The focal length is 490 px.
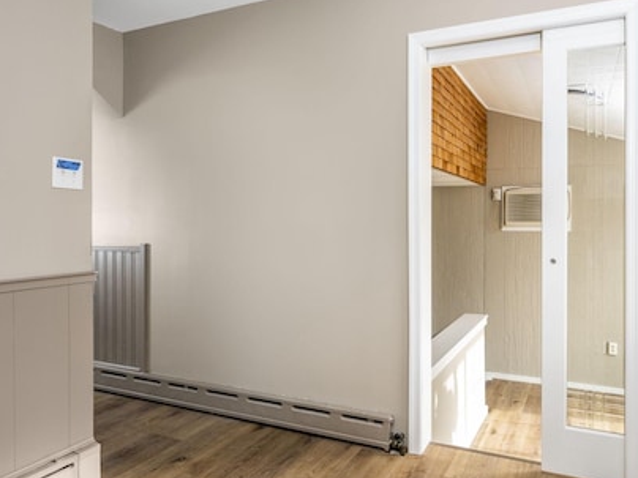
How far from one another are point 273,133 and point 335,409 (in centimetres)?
164

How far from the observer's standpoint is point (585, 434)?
217 cm

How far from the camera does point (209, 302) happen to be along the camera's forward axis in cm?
323

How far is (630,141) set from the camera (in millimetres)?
1972

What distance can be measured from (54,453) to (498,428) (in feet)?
10.6

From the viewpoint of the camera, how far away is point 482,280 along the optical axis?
5.29 m

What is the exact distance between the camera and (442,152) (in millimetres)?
3640

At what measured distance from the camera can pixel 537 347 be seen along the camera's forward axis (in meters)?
4.89

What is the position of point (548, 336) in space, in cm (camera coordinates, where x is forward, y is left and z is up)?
(225, -112, -47)

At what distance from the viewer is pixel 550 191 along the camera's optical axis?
2.21 metres

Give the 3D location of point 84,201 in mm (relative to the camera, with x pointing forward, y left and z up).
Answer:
(2359, 1053, 177)

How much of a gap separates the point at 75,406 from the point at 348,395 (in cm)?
131

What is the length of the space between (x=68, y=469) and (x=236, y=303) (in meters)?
1.20

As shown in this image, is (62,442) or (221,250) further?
(221,250)

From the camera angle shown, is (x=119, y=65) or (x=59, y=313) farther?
(x=119, y=65)

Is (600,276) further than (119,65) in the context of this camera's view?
No

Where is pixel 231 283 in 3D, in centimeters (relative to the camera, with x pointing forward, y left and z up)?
(314, 53, -27)

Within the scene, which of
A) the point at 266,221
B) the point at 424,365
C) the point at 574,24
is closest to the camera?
the point at 574,24

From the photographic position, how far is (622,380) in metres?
2.09

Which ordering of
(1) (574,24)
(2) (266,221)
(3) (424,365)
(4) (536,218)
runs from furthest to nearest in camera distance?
(4) (536,218) > (2) (266,221) > (3) (424,365) > (1) (574,24)

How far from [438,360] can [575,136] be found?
68.0 inches

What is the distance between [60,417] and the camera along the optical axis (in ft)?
7.38

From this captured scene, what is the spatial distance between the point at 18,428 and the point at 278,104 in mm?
1993
